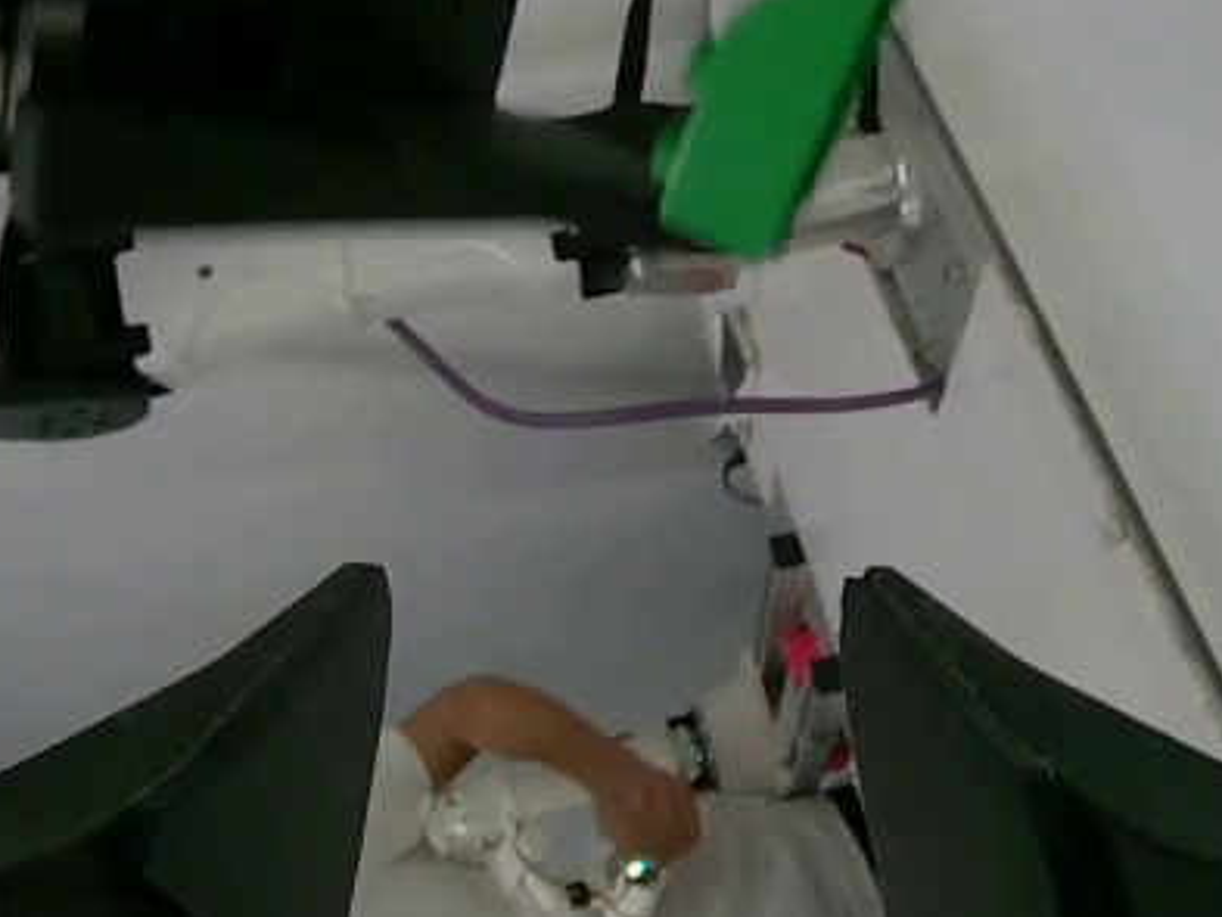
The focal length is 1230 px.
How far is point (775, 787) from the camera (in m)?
1.18
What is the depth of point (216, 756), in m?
0.09
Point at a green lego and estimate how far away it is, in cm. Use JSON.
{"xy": [778, 85], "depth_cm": 18.9}
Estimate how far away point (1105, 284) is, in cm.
41.9
